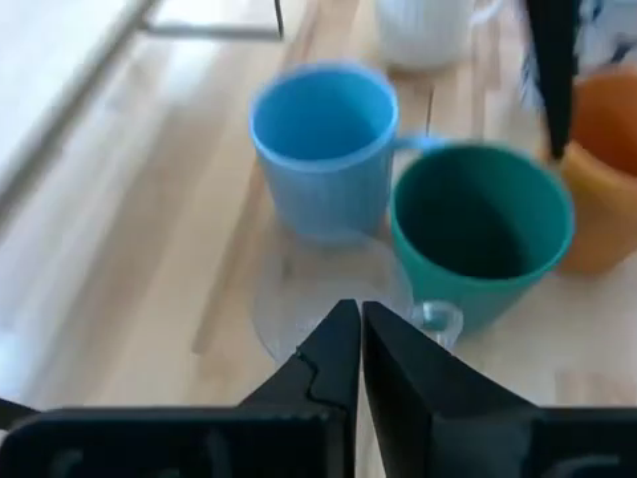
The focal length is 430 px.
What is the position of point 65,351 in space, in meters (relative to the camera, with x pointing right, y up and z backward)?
(-0.174, -0.077, -0.293)

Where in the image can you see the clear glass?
[292,312]

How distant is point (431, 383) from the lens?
64 mm

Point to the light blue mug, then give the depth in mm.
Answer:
(324, 148), 342 mm

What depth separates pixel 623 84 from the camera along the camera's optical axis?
284mm

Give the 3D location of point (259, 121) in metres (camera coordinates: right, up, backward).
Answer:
(-0.039, 0.078, -0.288)

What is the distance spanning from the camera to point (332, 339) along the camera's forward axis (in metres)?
0.081

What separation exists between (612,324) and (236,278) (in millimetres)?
251

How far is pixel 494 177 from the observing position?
0.845ft

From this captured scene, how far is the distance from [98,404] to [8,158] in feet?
0.903

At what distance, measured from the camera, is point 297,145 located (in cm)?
32.9

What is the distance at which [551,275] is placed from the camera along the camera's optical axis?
29.1cm

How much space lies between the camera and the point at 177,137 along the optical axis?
0.397m

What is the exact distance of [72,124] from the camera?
0.421 meters

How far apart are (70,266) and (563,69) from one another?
0.342 meters

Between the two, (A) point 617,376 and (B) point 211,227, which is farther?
(B) point 211,227

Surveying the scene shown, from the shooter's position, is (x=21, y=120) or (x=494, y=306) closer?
(x=494, y=306)

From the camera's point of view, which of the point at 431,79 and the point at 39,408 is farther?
the point at 431,79
